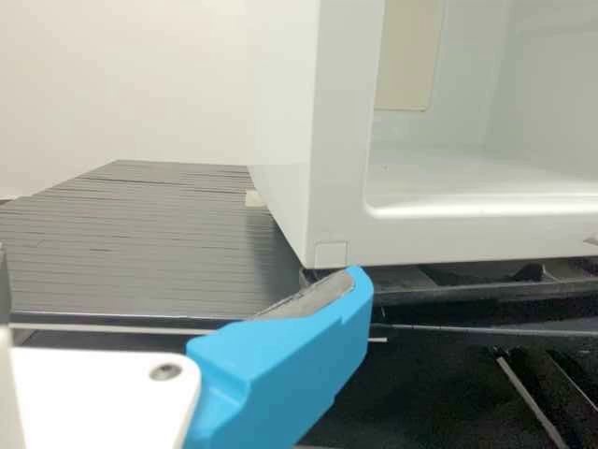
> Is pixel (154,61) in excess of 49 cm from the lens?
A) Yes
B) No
A) Yes
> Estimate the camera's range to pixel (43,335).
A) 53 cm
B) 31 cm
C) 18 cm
B) 31 cm
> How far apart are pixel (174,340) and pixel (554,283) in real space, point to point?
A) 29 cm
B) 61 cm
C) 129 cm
A) 29 cm
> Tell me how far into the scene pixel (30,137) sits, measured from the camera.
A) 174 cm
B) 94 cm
B) 94 cm
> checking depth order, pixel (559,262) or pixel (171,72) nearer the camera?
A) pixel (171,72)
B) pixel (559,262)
B) pixel (559,262)
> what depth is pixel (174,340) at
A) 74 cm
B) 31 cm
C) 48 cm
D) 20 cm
B) 31 cm
